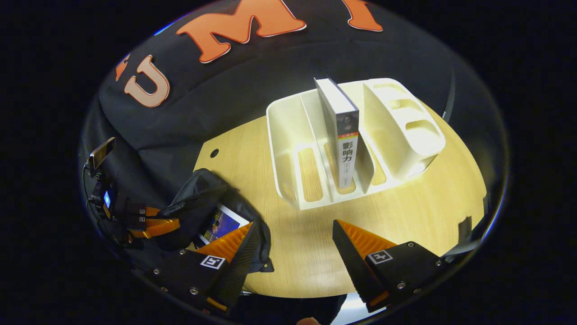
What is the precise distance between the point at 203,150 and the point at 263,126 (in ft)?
1.272

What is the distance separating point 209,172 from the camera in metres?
0.465

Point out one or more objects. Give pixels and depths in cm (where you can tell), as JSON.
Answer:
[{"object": "bookshelf", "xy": [406, 136], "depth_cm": 18.6}, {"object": "schoolbag", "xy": [194, 203]}, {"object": "blue-covered book", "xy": [219, 224], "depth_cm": 34.6}]

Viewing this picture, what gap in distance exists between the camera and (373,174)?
21.0 centimetres

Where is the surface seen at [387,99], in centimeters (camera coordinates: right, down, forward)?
(21.5, -16.7, 23.1)

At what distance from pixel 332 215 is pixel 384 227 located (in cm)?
12.9

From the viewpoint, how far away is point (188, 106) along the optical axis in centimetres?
46.3

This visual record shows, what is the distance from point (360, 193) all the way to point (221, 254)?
309mm

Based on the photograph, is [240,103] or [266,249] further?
[240,103]

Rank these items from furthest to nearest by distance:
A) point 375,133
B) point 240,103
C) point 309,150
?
point 240,103
point 309,150
point 375,133

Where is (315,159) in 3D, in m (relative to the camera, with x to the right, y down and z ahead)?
(0.071, -0.022, 0.399)

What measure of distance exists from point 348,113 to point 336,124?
2.2 centimetres

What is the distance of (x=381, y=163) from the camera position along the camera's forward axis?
0.324 meters

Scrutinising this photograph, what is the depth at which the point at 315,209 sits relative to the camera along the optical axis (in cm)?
32.5

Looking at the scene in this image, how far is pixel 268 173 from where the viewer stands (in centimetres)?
44.5

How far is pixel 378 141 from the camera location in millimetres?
330

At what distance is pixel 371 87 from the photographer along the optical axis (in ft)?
0.824

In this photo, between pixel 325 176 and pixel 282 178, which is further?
pixel 325 176
